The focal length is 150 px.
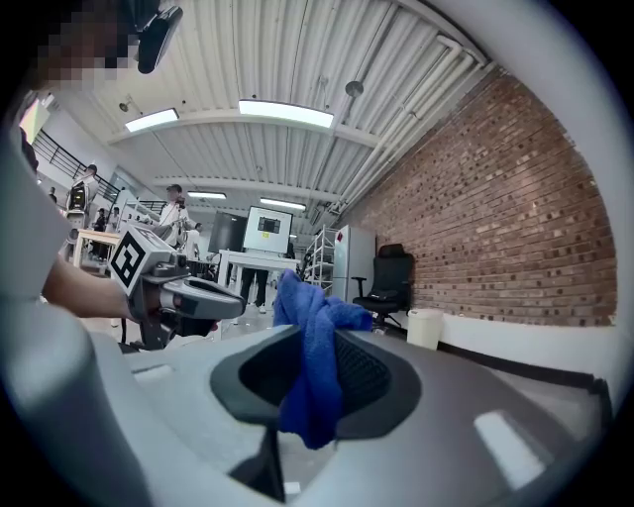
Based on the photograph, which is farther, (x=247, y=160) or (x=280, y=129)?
(x=247, y=160)

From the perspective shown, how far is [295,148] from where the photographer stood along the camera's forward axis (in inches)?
94.25

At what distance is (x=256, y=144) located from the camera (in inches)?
89.10

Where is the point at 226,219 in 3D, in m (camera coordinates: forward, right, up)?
(1.462, -1.008, 0.373)

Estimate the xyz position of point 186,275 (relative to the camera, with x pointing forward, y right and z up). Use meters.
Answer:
(0.185, -0.203, -0.034)

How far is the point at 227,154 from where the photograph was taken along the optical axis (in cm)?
245.7

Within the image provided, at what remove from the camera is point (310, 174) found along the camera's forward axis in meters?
3.135

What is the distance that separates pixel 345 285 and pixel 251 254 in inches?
59.32

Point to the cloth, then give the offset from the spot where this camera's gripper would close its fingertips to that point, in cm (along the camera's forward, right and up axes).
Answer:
[309,352], offset (-1.0, 0.0, -1.8)

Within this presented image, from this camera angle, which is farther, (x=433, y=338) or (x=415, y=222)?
(x=415, y=222)

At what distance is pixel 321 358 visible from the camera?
0.313 ft

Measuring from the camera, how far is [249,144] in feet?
7.346

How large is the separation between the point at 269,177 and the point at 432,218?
3374 mm

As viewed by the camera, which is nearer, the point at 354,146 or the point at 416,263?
the point at 416,263

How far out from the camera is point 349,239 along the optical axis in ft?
7.522

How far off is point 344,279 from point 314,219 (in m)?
3.024

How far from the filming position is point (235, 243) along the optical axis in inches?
57.79

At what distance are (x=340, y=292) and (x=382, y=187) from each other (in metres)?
1.961
